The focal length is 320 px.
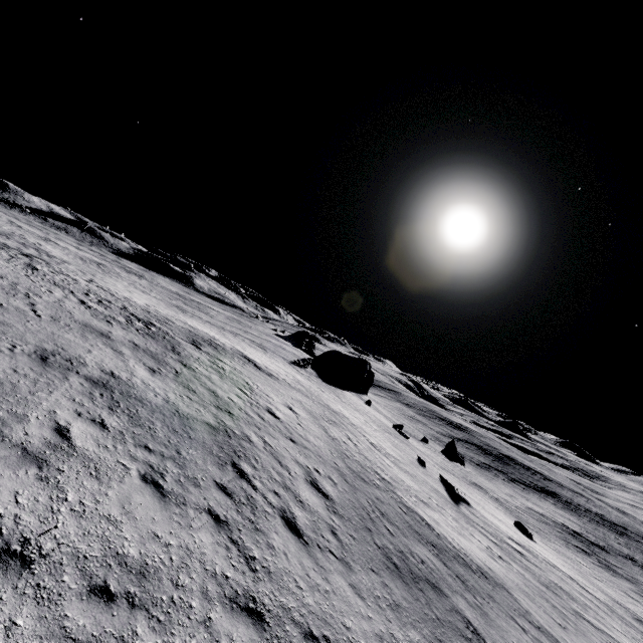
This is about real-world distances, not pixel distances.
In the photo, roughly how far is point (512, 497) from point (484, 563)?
50681mm

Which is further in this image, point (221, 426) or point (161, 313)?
point (161, 313)

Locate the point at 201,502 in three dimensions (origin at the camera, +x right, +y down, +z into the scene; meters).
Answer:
(-3.02, 4.56, 8.09)

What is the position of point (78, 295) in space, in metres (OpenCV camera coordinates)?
(-14.49, -1.53, 19.20)

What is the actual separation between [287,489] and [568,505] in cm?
8425

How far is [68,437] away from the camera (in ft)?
24.2

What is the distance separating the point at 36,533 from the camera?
510 centimetres

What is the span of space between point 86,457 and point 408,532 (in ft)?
40.5

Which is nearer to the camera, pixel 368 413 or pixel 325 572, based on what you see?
pixel 325 572

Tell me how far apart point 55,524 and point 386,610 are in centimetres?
833

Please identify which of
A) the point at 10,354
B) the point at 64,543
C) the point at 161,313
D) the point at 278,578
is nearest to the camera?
the point at 64,543

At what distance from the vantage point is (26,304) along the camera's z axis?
13.6 metres

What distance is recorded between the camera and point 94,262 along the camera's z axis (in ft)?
192

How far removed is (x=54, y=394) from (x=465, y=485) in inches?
1808

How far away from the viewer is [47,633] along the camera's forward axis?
417 centimetres

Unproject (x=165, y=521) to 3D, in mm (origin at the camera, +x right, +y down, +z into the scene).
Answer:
(-3335, 4279, 6863)

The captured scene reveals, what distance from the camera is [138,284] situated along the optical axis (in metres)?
56.1

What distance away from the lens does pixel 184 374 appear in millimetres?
15531

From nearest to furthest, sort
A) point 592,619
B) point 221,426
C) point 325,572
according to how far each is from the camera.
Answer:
point 325,572 < point 221,426 < point 592,619

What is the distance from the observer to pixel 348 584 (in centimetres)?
868

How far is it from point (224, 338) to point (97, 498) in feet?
96.8

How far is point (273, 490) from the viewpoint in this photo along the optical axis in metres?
10.4

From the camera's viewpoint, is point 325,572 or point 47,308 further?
point 47,308
